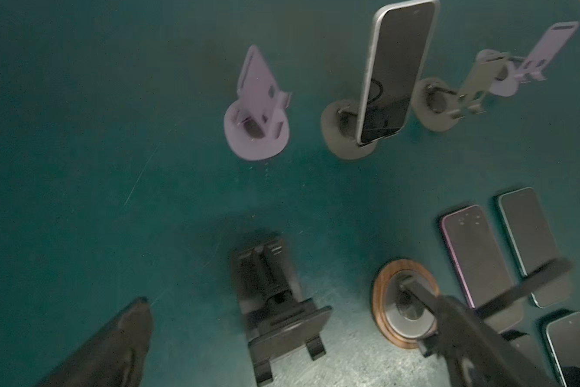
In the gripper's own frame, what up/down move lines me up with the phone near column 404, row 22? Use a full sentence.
The TCP, moving up or down in gripper coordinates to center on the phone near column 404, row 22, needs to go 2.6 inches up.
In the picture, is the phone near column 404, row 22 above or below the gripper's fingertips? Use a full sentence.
In the picture, the phone near column 404, row 22 is above the gripper's fingertips.
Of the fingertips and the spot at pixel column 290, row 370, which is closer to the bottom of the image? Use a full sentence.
The spot at pixel column 290, row 370 is nearer the bottom of the image than the fingertips.
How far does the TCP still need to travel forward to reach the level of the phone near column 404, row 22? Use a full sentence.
Measured along the approach axis, the fingertips are short of the phone near column 404, row 22 by 9.0 inches.
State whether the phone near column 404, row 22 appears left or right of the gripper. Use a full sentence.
From the hand's current position, the phone near column 404, row 22 is to the right.
